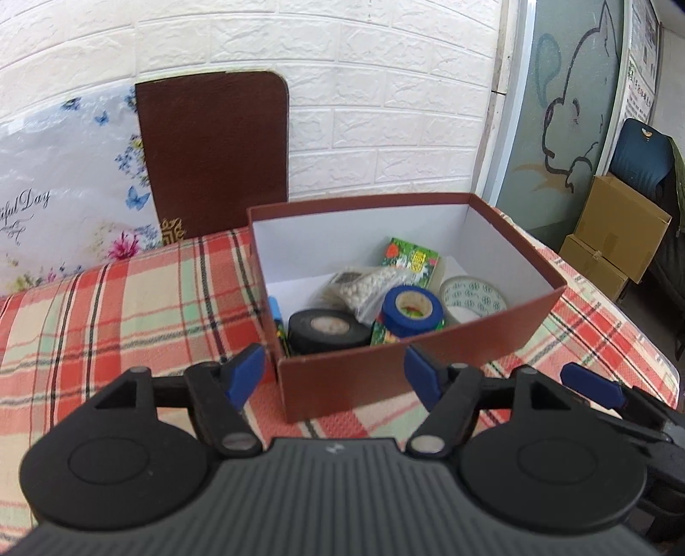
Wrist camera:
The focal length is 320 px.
### Measure pixel (88, 394) to the brown board at pixel (214, 150), straight line. Roughly is fine. Don't use digits.
thirty-four centimetres

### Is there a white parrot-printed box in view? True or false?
false

### What is the direct line distance between pixel (330, 348) and pixel (414, 408)? Roughly is fine. Don't use digits.
ten centimetres

